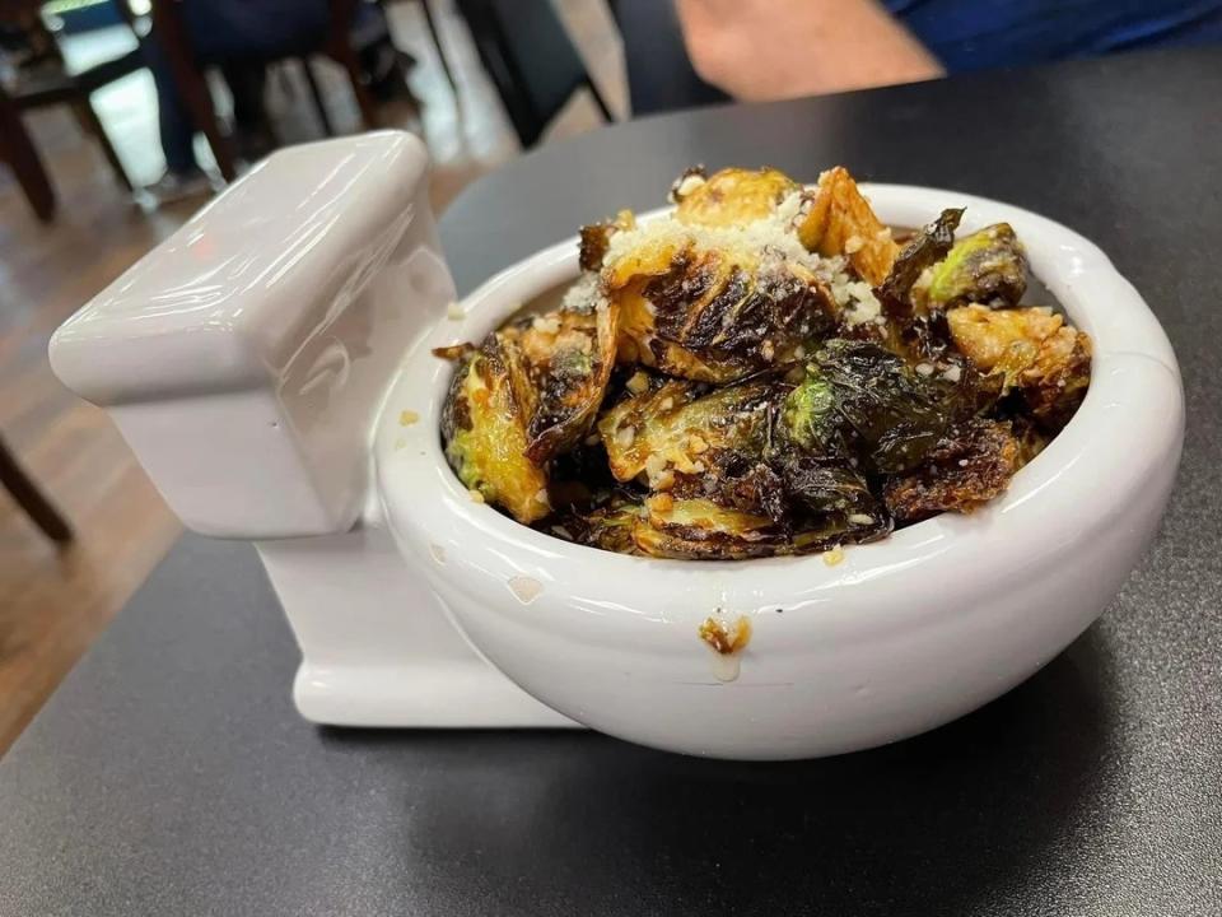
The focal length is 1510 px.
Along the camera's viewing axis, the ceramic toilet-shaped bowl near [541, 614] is 10.3 inches out.
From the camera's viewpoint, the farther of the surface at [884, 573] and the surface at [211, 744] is the surface at [211, 744].
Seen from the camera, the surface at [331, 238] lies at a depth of 11.8 inches.
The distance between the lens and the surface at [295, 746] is 13.2 inches.
